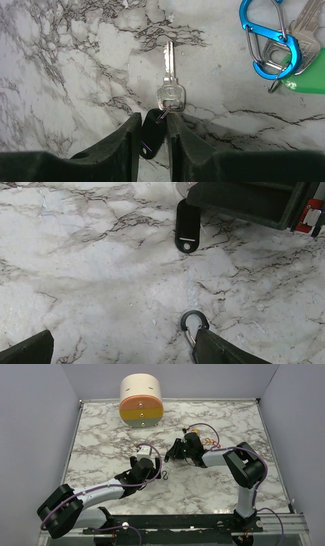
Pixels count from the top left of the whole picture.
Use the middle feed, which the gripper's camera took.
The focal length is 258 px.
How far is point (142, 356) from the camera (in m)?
0.205
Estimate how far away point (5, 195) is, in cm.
20.0
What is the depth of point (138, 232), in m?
0.216
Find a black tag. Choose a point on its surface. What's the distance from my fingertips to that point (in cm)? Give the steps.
Where the fingertips would meet: at (124, 336), depth ≈ 14.9 cm
Black tag: at (187, 229), depth ≈ 22.2 cm
Ahead = object depth - fingertip depth = 22.2 - 14.9 = 7.3 cm
Right of the fingertips ≈ 5.1 cm
Down from the fingertips ≈ -8.3 cm
Straight-line distance = √(ahead² + right² + down²) = √(7.3² + 5.1² + (-8.3)²) = 12.2 cm
